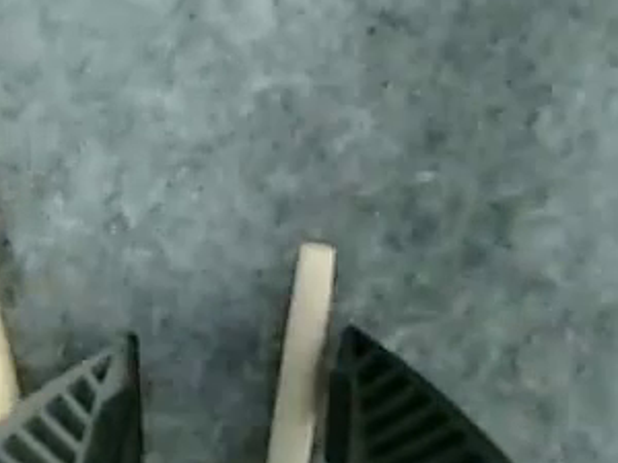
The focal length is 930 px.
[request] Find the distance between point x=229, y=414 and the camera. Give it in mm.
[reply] Depth: 126 mm.
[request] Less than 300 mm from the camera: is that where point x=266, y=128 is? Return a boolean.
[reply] true
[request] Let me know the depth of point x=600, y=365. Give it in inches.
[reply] Depth: 5.3 in.
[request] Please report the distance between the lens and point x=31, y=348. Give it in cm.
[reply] Roughly 11.8 cm.
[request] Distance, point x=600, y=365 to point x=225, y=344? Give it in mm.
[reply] Somewhere around 53 mm.
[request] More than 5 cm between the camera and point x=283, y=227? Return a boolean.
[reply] true
